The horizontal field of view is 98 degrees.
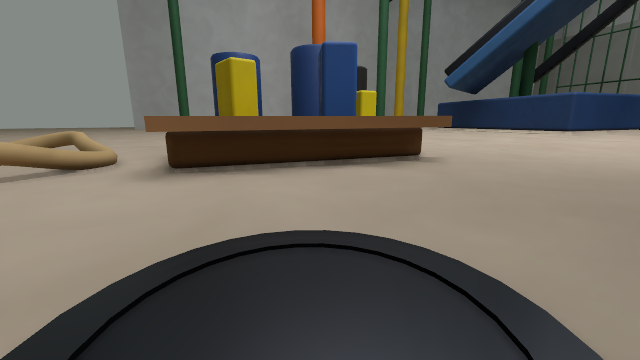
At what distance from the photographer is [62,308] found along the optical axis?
8.86 inches

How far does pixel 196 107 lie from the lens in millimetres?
5769

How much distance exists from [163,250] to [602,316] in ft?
1.35

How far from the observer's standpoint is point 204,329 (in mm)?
197

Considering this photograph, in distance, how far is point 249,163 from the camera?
37.27 inches

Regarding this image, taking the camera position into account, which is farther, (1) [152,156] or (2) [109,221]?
(1) [152,156]

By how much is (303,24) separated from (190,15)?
2.27 m

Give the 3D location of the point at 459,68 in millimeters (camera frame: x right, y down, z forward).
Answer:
(2059, -1646, 4143)

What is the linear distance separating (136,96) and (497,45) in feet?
20.14

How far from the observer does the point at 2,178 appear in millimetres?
749

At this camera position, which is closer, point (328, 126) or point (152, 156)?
point (328, 126)

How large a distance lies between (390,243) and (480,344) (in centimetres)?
14.5

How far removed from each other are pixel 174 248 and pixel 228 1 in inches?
260.11

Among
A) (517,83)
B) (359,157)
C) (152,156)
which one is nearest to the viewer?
(359,157)

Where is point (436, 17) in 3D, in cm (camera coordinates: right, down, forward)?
(298.7, -416.7, 719.8)

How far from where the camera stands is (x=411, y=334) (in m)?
0.19

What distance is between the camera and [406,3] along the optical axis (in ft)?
19.01

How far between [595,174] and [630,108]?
4360 mm

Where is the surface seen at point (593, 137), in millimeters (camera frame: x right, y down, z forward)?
(2184, -339, 2242)

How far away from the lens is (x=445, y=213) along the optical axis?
0.45 m

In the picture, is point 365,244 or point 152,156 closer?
point 365,244

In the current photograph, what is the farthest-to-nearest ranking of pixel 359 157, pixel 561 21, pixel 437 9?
pixel 437 9
pixel 561 21
pixel 359 157

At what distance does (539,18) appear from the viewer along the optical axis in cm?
361.7
